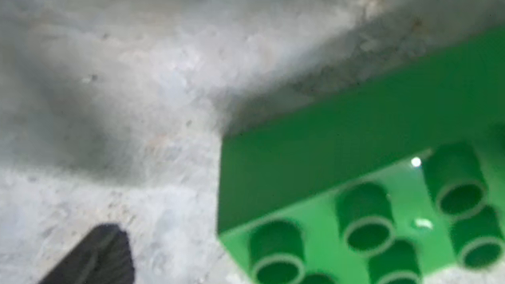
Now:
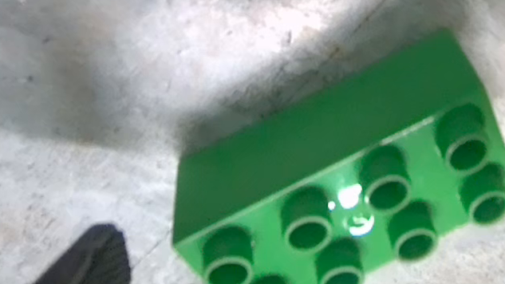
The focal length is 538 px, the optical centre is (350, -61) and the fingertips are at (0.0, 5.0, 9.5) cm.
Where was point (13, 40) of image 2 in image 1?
[71, 38]
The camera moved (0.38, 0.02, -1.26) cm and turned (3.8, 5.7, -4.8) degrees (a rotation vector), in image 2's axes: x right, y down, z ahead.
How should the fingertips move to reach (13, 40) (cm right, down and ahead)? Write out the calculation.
In image 1: (71, 38)
Lens distortion: small
Corrected for the turn = (71, 38) rotated by (-3.8, -5.7, 4.8) degrees = (-15, 55)
Disparity in x = -15 − 13 = -28 px
Pixels from centre = -15 − 350 = -365 px
Depth = (focal length × move right − pixels from centre × move ahead) / disparity = (538 × 0.38 − (-365) × (-1.26)) / (-28) = (204.44 − 459.9) / (-28) = -255.46 / (-28) = 9.1 cm
Right of the camera = (x − centre x) × depth / focal length = (13 − 350) × 9.1 / 538 = -5.7 cm
Down from the camera = (y − centre y) × depth / focal length = (40 − (-61)) × 9.1 / 538 = 1.7 cm
From the fingertips = (right, down, depth) − fingertips = (-5.7, 1.7, 9.1) − (0.0, 5.0, 9.5) = (-5.7, -3.3, -0.4) cm
Would the fingertips close on that exact spot? no
